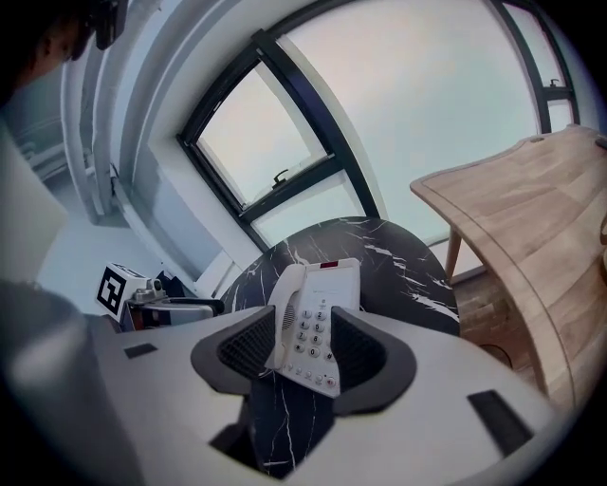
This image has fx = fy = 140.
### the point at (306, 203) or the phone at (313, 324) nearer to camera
The phone at (313, 324).

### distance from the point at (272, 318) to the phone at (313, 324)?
Approx. 13.9 centimetres.

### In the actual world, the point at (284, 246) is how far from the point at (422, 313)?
Approx. 57.1 centimetres.

